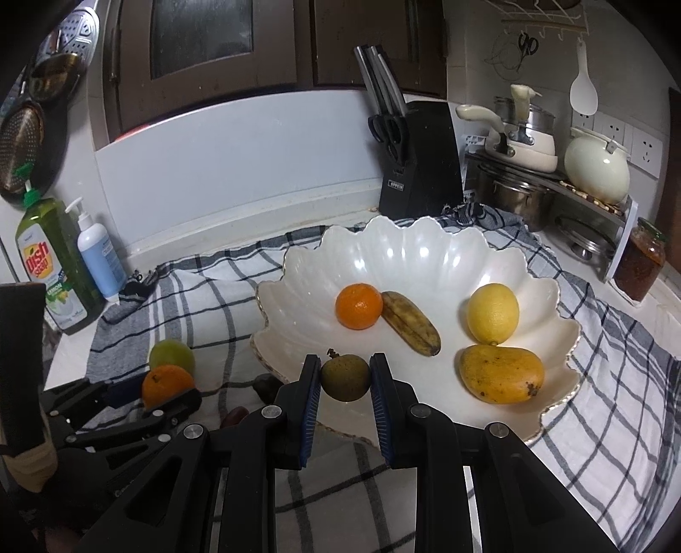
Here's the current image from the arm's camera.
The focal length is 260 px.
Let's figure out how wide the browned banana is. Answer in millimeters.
30 millimeters.

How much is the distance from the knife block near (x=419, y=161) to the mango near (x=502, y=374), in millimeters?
354 millimeters.

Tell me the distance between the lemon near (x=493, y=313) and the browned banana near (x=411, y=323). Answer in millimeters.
76 millimeters.

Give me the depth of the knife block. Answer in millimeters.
384 millimeters.

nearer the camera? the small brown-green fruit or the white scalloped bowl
The small brown-green fruit.

